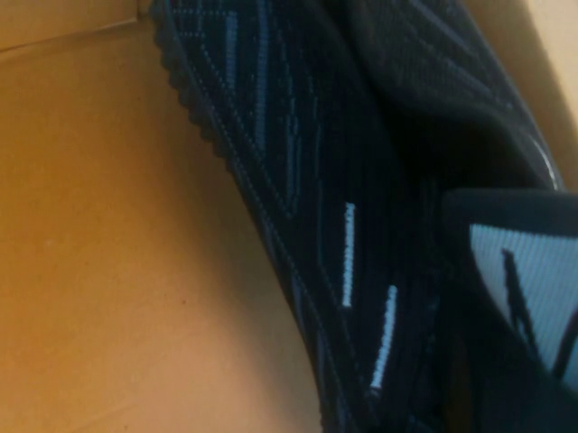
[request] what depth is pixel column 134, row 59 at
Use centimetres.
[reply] about 26.6 cm
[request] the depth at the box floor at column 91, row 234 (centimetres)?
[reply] about 24.9 cm
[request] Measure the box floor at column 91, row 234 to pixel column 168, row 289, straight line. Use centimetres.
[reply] about 4.3 cm
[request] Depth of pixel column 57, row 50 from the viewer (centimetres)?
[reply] about 25.5 cm
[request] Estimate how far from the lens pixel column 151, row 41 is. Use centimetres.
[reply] about 26.9 cm
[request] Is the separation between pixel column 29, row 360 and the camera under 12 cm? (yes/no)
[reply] no
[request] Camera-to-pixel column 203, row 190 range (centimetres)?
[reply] about 26.9 cm
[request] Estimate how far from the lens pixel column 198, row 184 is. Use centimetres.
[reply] about 26.8 cm
